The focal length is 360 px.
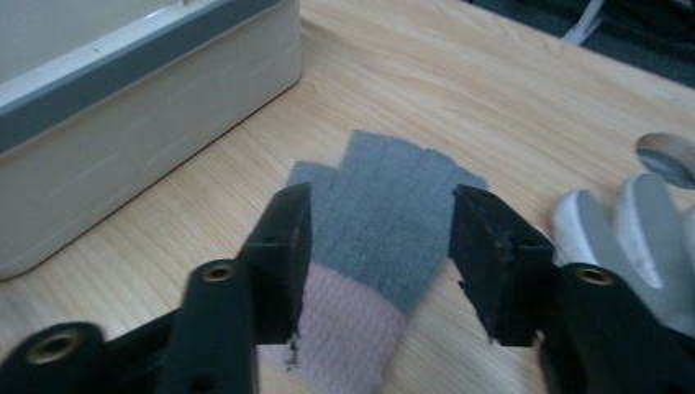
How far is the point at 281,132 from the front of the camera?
25.3 centimetres

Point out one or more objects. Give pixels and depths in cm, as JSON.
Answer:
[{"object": "grey knit glove", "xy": [386, 222], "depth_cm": 19.9}]

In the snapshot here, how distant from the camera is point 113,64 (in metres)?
0.160

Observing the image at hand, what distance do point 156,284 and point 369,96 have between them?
19.2 centimetres

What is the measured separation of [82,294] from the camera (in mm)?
189

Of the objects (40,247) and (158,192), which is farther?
(158,192)

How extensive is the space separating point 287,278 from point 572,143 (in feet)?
0.814

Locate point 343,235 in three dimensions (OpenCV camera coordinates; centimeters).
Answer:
(-0.2, 2.1, 19.5)

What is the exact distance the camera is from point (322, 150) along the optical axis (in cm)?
24.4

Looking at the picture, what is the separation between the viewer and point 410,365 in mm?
170

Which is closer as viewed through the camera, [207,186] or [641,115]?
[207,186]

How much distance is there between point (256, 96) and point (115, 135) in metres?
0.096

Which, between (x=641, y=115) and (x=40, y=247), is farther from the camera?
(x=641, y=115)

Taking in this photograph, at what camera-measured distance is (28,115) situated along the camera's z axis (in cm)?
14.6

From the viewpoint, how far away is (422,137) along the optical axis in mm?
251

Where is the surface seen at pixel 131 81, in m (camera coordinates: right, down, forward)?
(-0.103, -0.055, 0.170)

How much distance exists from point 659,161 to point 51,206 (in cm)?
36.7

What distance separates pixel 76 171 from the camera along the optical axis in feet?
0.586
